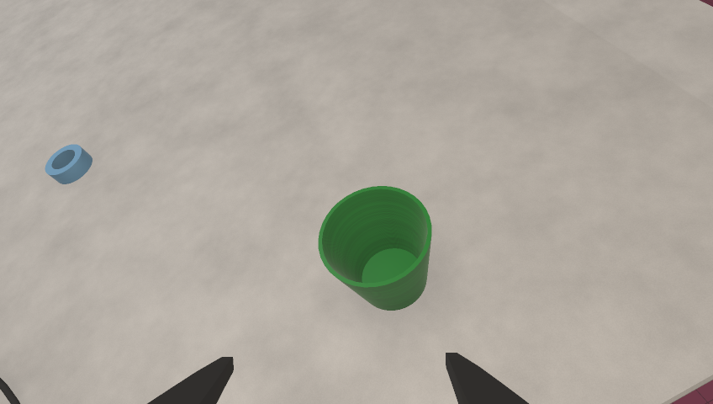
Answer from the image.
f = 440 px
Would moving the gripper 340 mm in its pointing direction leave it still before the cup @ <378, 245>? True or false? false
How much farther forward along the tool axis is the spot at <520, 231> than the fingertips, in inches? 8.8 in
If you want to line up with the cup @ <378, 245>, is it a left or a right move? right
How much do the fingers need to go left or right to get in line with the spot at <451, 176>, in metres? 0.091 m right
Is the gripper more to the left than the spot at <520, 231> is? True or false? true
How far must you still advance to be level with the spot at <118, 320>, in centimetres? 25.7 cm
